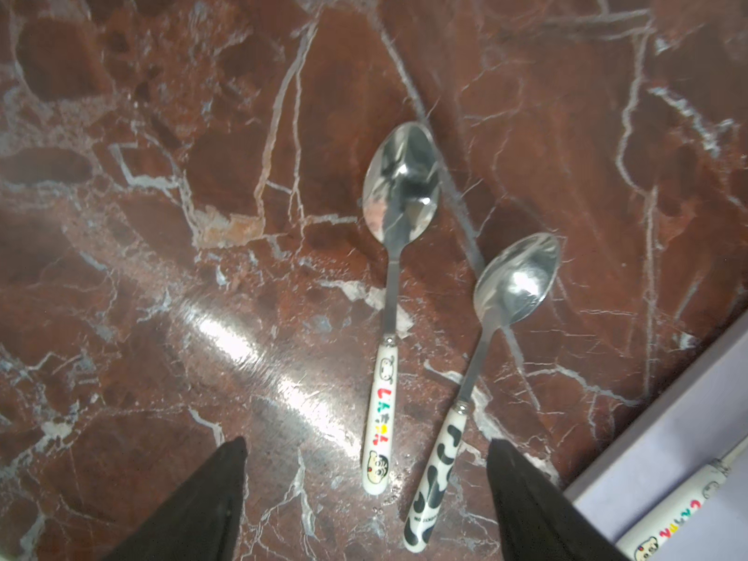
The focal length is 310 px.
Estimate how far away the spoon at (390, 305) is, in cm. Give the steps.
Real size ≈ 17.7 cm
Opposite edges: (373, 494), (407, 122)
Size in pixels = sqrt((407 - 373)^2 + (494 - 122)^2) = 374 px
Depth = focal length * real size / size in pixels = 310 * 17.7 / 374 = 14.7 cm
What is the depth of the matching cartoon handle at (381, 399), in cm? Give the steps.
Real size ≈ 8.1 cm
Opposite edges: (373, 494), (387, 338)
Size in pixels = sqrt((387 - 373)^2 + (494 - 338)^2) = 157 px
Depth = focal length * real size / size in pixels = 310 * 8.1 / 157 = 16.0 cm
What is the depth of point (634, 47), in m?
0.159
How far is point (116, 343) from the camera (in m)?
0.159
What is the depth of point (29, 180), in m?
0.144
